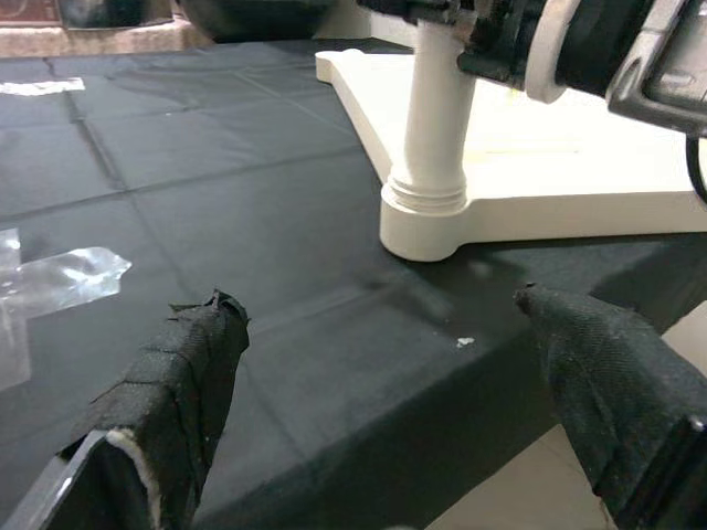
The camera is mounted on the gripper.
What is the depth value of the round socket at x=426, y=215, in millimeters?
271
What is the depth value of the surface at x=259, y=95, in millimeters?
608
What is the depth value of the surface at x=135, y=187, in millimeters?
369
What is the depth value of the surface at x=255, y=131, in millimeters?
489
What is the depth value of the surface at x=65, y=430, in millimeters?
188
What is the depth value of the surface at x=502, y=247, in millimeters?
315
